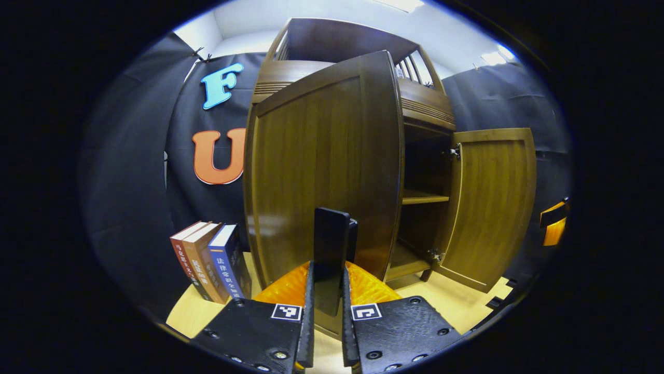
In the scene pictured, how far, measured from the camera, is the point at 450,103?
35.4 centimetres

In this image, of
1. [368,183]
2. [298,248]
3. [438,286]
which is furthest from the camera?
[438,286]

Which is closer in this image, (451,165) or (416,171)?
(451,165)

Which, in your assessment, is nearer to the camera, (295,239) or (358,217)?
(358,217)

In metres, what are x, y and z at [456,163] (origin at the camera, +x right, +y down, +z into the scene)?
(0.364, -0.081, 0.366)

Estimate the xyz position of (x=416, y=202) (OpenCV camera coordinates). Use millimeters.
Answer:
(216, 39, 367)

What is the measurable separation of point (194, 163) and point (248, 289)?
26.00 inches

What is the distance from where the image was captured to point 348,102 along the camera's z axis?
0.493 feet

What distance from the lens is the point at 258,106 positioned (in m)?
0.254

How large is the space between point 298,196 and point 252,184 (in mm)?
128

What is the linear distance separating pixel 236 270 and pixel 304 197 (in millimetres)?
337

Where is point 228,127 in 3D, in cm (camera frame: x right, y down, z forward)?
(-47.9, -33.3, 63.7)

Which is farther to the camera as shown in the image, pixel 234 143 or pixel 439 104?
pixel 234 143

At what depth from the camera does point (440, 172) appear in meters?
0.438

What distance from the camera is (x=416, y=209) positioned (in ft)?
1.861

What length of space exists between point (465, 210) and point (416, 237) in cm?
25.8

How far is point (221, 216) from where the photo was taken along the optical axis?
0.670 m

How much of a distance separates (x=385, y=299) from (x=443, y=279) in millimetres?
652

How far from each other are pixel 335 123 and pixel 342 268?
156 millimetres

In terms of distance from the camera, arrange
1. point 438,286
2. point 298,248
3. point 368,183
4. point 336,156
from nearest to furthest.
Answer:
point 368,183, point 336,156, point 298,248, point 438,286

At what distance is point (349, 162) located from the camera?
0.157 m

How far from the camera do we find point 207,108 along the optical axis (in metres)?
0.573

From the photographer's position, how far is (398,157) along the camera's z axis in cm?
12.6
